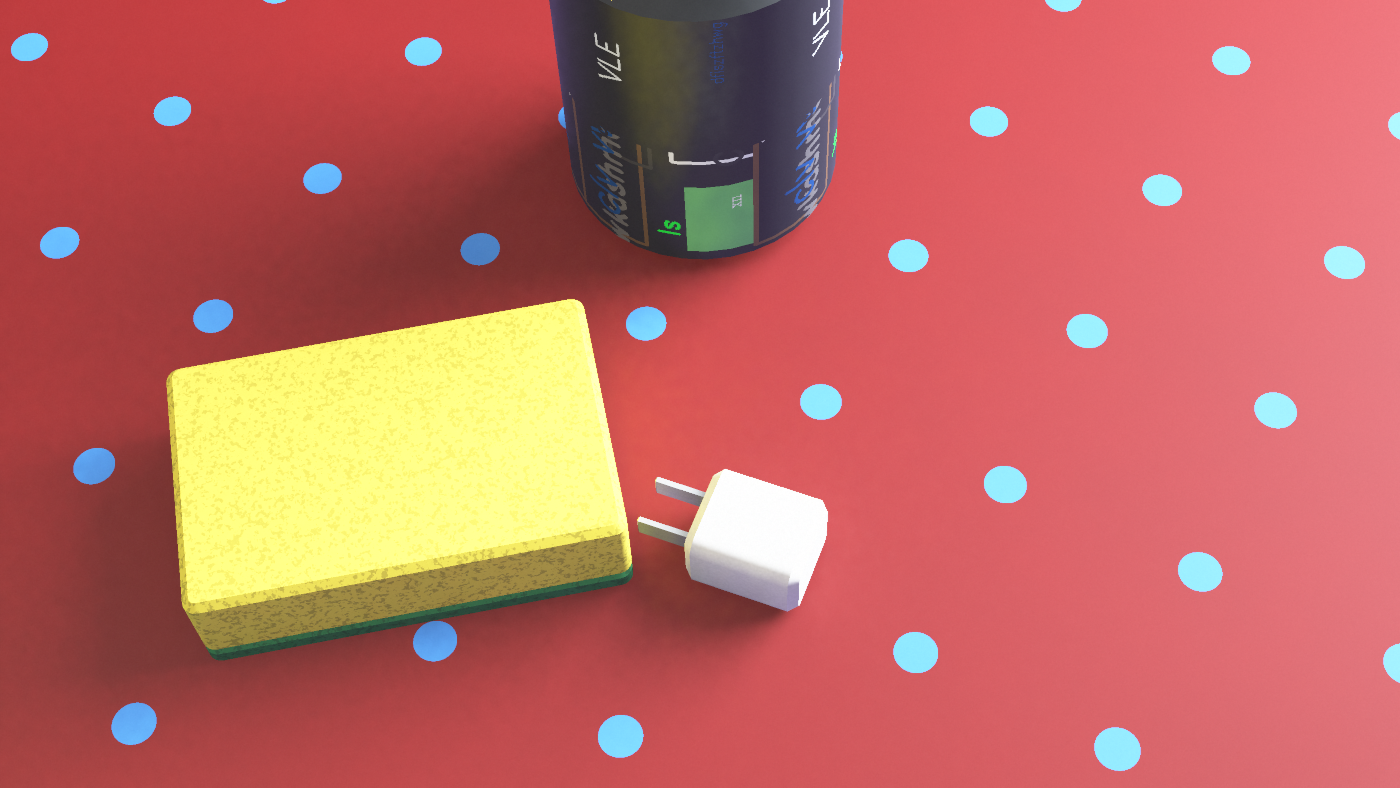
1. Which of the point at (895, 588) or the point at (849, 47) is the shorter distance from the camera? Tell me briefly.
That's the point at (895, 588).
2. how far away is the plug located at (747, 537) from the point at (536, 1)
Tell me briefly.
Roughly 21.5 cm.
3. Tell me the distance between the camera and the plug located at (747, 537). Tell me briefly.
Looks like 52.2 cm.
